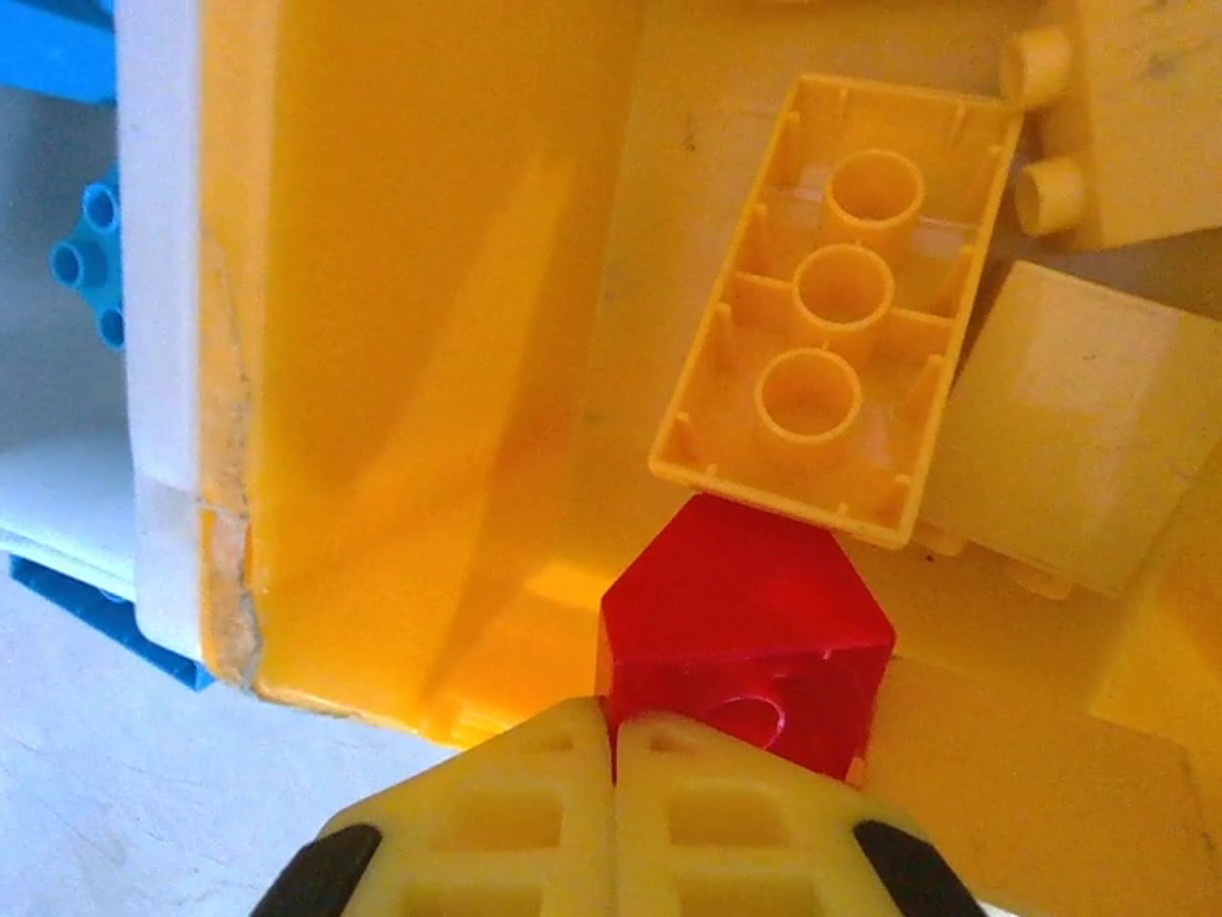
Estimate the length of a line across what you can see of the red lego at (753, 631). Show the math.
Actual size: about 3.2 cm
Edges: (602, 601), (886, 659)
Apparent size = sqrt((886 - 602)^2 + (659 - 601)^2) = 290 px
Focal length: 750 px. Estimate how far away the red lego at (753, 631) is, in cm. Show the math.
Depth = focal length * actual size / apparent size = 750 * 3.2 / 290 = 8.3 cm
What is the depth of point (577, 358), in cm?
13.3
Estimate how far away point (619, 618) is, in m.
0.084
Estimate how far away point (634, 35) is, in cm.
11.9
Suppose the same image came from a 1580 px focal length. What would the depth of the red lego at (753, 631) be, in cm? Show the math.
Depth = focal length * actual size / apparent size = 1580 * 3.2 / 290 = 17.4 cm
